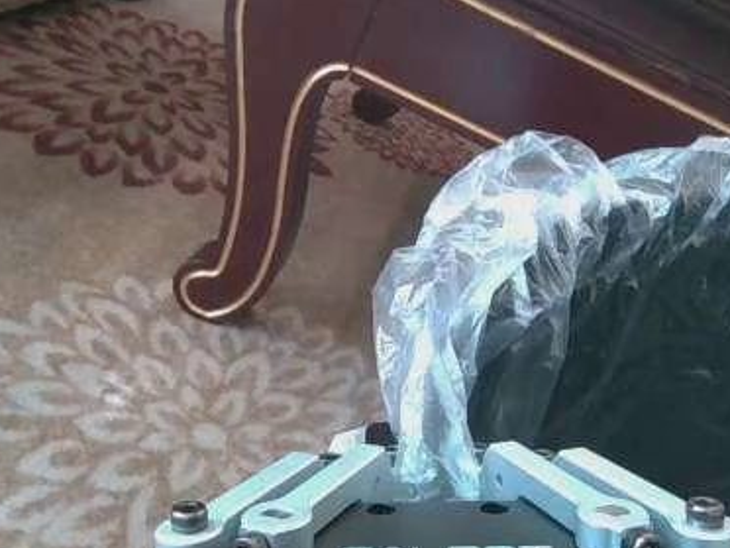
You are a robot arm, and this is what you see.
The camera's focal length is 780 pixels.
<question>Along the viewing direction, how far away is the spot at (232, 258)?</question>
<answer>764 millimeters</answer>
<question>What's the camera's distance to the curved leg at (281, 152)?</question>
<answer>698 millimeters</answer>
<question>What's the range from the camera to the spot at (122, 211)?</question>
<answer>902 millimeters</answer>
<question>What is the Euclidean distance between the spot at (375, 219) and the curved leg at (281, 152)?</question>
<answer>425 millimeters</answer>
